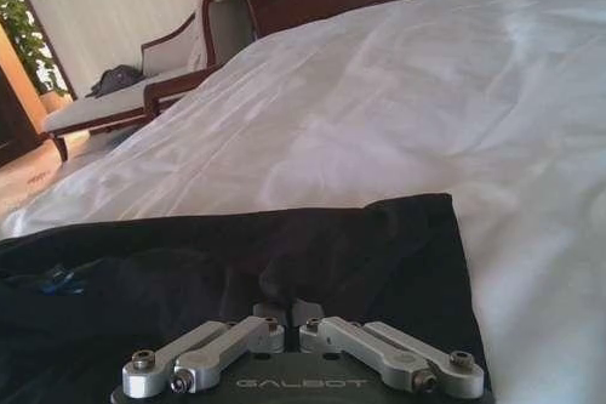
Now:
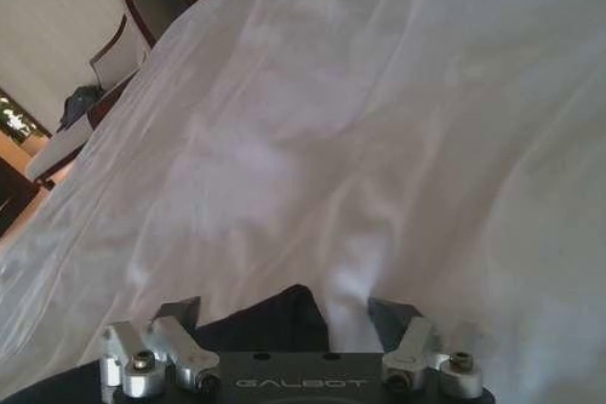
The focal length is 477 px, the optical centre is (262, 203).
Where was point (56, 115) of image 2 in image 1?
[90, 82]
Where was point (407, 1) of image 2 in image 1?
[519, 86]
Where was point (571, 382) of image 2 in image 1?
out of view
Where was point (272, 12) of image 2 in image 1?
[382, 61]
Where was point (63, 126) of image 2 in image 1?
[94, 94]
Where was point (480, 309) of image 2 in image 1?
[575, 250]
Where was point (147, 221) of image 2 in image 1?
[274, 172]
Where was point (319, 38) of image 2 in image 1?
[437, 90]
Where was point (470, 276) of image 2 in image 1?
[568, 236]
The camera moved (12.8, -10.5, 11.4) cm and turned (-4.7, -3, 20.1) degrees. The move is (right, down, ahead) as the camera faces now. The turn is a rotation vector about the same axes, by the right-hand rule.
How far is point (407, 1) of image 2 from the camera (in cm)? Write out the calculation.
In image 1: (519, 86)
Lens distortion: small
Without the rotation = (519, 86) rotated by (4.7, 3, -20.1) degrees = (494, -51)
Parallax in x = 494 − 407 = 87 px
Pixels from centre = 494 − 262 = 232 px
Depth = (focal length × move right − pixels from centre × move ahead) ÷ parallax = (477 × 12.8 − 232 × 11.4) ÷ 87 = (6105.6 − 2644.8) ÷ 87 = 3460.8 ÷ 87 = 39.8 cm
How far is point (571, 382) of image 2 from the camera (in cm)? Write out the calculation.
In image 1: out of view, so can't triangulate
Depth by eye ≈ 13.7 cm
